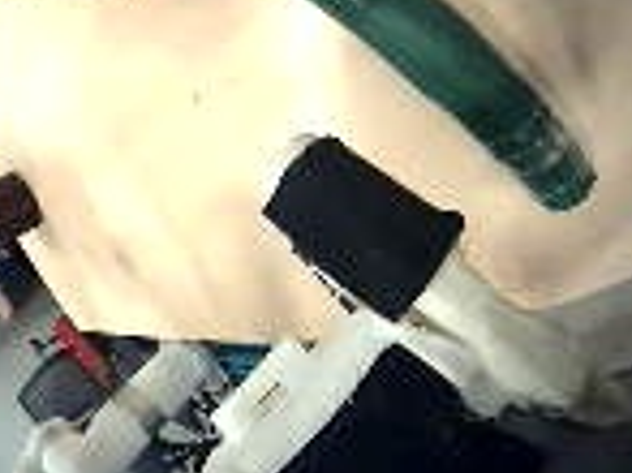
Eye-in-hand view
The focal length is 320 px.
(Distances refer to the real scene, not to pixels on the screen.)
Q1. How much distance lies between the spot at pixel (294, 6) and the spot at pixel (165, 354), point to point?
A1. 54.1 cm

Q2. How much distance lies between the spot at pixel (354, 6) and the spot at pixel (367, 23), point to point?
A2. 0.9 cm

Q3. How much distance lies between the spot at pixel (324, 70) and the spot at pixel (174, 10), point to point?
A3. 12.1 cm

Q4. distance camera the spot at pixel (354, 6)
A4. 11.8 cm

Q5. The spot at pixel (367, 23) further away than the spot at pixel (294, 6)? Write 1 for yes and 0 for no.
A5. 0

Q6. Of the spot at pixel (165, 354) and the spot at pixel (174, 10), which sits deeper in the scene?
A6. The spot at pixel (165, 354)

